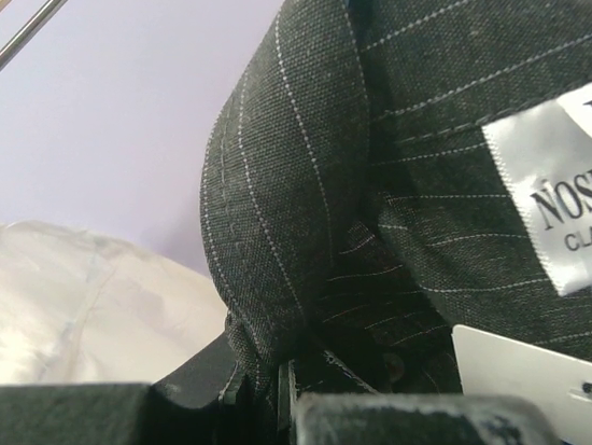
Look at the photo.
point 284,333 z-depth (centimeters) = 8.1
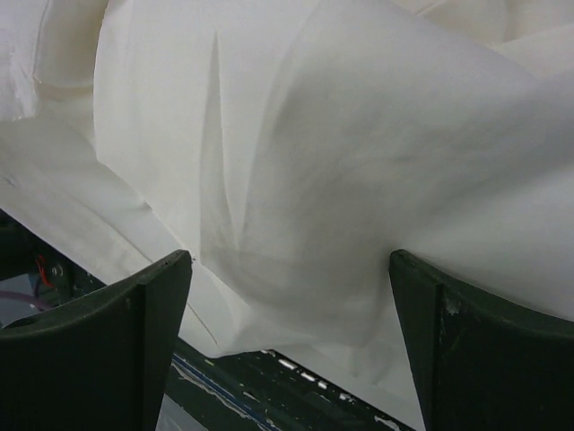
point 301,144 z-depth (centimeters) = 11.5
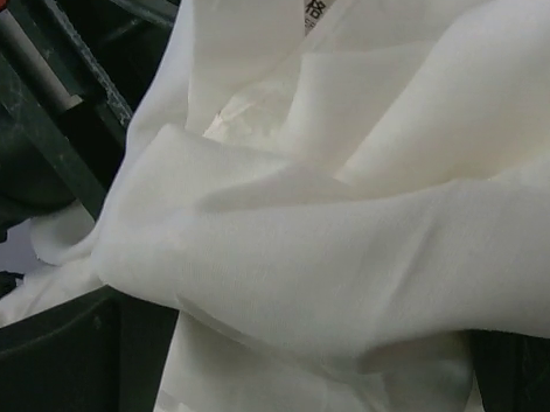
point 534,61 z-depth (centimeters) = 8.8
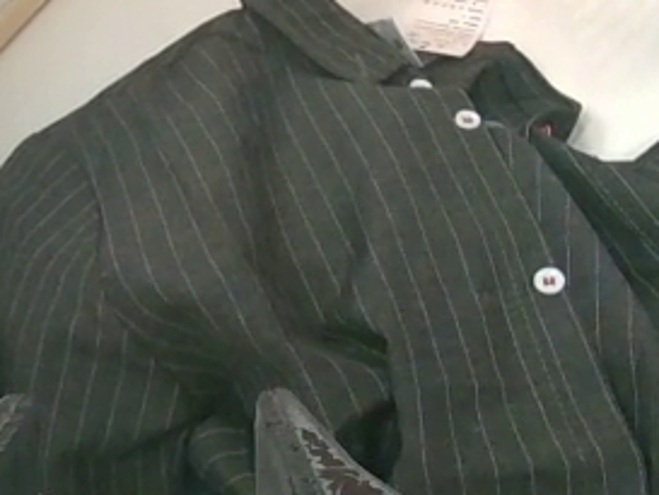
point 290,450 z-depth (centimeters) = 11.4
